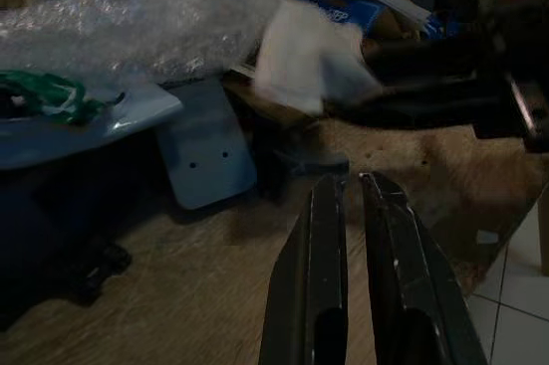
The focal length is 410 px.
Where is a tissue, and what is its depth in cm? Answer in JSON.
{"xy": [299, 60], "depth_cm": 18.1}
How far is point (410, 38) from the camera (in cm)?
33.3
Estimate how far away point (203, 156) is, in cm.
26.1
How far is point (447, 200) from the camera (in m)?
0.258
